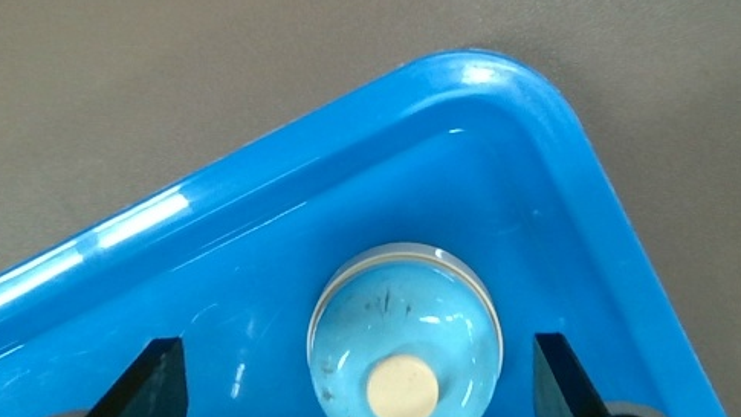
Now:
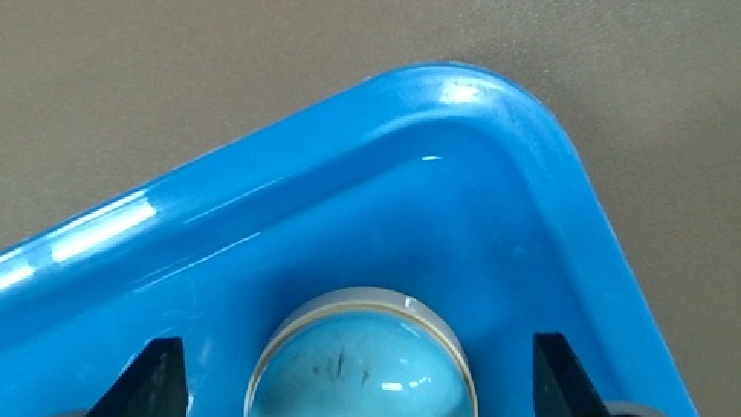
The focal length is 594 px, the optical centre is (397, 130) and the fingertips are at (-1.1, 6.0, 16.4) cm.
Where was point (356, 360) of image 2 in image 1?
[400, 299]
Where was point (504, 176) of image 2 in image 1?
[519, 144]
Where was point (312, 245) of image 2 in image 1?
[356, 208]
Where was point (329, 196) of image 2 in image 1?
[369, 166]
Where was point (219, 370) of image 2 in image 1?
[282, 314]
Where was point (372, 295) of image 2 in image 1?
[409, 248]
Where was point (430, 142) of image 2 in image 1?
[455, 117]
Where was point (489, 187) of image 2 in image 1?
[508, 155]
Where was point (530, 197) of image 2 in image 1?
[543, 163]
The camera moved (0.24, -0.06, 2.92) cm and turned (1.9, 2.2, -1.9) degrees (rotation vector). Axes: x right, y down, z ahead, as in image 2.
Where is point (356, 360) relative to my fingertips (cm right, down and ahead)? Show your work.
In image 1: (400, 299)
Lens distortion: small
Corrected for the turn = (400, 299) rotated by (-1.9, -2.2, 1.9) degrees = (371, 320)
Disparity in y = 320 - 360 = -40 px
Pixels from centre = 320 - 130 = 190 px
Depth = (focal length * move down - pixels from centre * move ahead) / disparity = (594 * (-0.06) - 190 * 2.92) / (-40) = (-35.64 - 554.8) / (-40) = -590.44 / (-40) = 14.8 cm
Right of the camera = (x - centre x) * depth / focal length = (356 - 397) * 14.8 / 594 = -1.0 cm
Down from the camera = (y - centre y) * depth / focal length = (360 - 130) * 14.8 / 594 = 5.7 cm
Offset = (right, down, depth) - fingertips = (-1.0, 5.7, 14.8) - (-1.1, 6.0, 16.4) = (0.1, -0.3, -1.6) cm
Between the fingers? yes
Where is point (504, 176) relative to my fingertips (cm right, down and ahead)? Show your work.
In image 1: (519, 144)
Lens distortion: small, but the point shifts too little to triangulate reliably
Estimated depth ~ 15.4 cm
Right of the camera = (x - centre x) * depth / focal length = (504 - 397) * 15.4 / 594 = 2.8 cm
Down from the camera = (y - centre y) * depth / focal length = (176 - 130) * 15.4 / 594 = 1.2 cm
Offset = (right, down, depth) - fingertips = (2.8, 1.2, 15.4) - (-1.1, 6.0, 16.4) = (3.9, -4.8, -1.0) cm
Between the fingers? no
